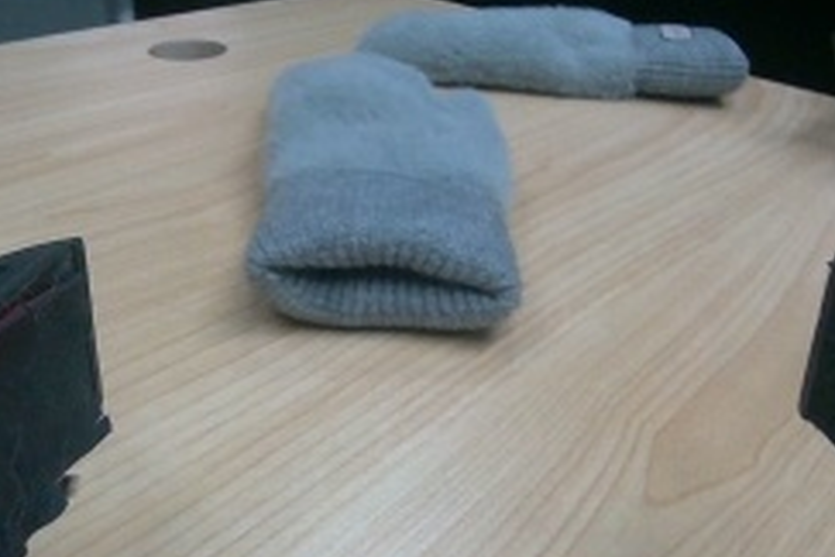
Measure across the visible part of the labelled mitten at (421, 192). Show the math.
Real size ≈ 8.5 cm
Endpoints: (266, 192), (510, 192)
Apparent size = 510 - 266 = 244 px
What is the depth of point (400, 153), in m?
0.275
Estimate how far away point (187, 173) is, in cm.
32.0
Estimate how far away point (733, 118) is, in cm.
41.1
